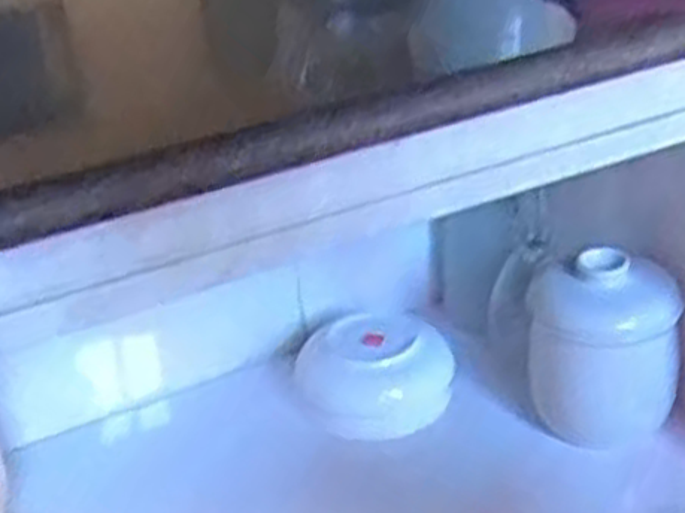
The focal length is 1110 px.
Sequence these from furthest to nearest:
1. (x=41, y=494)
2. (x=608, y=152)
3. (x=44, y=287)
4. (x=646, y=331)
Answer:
(x=41, y=494)
(x=646, y=331)
(x=608, y=152)
(x=44, y=287)

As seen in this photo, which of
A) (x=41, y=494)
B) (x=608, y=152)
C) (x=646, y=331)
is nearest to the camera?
(x=608, y=152)

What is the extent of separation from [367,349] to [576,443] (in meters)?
0.15

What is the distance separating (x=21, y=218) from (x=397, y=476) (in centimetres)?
45.3

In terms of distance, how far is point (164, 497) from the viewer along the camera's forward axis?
2.485ft

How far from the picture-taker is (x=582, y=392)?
0.69 metres

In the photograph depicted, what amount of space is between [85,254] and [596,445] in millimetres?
432

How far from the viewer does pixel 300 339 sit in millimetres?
842

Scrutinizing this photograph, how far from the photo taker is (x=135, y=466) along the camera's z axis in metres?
0.76

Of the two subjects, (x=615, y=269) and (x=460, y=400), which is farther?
(x=460, y=400)

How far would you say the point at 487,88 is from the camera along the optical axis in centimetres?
39.6

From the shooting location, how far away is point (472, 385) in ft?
2.51

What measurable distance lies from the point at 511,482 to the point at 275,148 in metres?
0.42

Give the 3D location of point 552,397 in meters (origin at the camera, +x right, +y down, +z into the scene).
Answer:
(0.135, 0.091, 0.710)

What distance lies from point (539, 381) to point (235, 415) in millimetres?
215

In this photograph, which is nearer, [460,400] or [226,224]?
[226,224]

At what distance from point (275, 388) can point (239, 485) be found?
0.257 feet

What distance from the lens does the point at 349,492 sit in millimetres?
743

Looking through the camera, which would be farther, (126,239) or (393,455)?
(393,455)

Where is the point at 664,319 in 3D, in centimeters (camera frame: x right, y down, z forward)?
(19.5, 3.8, 66.4)

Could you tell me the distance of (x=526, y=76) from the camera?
398mm

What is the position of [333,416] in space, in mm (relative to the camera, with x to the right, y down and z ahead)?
(-6, 109, 753)

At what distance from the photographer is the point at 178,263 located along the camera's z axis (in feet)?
1.24
